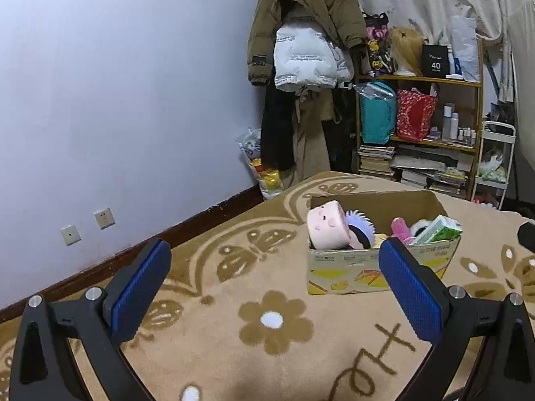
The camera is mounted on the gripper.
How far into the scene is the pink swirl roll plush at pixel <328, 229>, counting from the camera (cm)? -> 32.9 cm
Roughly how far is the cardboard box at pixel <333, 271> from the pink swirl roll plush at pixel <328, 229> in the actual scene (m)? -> 0.068 m
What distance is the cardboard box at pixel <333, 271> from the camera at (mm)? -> 336 mm
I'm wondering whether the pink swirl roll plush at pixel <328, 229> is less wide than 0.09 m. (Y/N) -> Y
